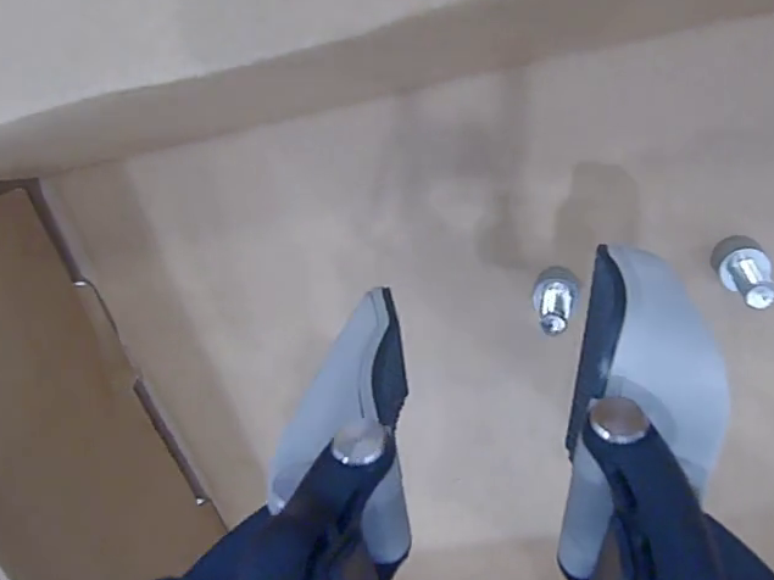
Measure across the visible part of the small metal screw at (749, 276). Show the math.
True size ~ 2.0 cm
Endpoints: (729, 238), (766, 308)
Size in pixels = sqrt((766 - 729)**2 + (308 - 238)**2) = 79 px
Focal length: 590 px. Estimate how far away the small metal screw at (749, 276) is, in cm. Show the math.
Depth = focal length * true size / size in pixels = 590 * 2.0 / 79 = 14.9 cm
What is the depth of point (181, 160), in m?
0.158
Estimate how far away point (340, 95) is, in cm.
12.8
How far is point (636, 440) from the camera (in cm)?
8.7
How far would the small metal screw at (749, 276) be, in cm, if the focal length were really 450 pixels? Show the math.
Depth = focal length * true size / size in pixels = 450 * 2.0 / 79 = 11.4 cm
